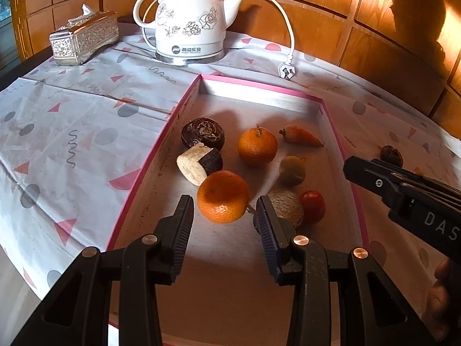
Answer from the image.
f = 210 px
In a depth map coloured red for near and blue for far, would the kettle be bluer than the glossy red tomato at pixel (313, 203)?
Yes

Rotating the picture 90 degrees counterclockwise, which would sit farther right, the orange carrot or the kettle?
The orange carrot

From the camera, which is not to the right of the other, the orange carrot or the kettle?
The kettle

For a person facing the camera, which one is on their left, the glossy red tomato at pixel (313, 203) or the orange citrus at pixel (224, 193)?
The glossy red tomato

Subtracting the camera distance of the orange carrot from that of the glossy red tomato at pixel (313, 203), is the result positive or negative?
Negative

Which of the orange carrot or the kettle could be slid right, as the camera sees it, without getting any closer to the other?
The orange carrot

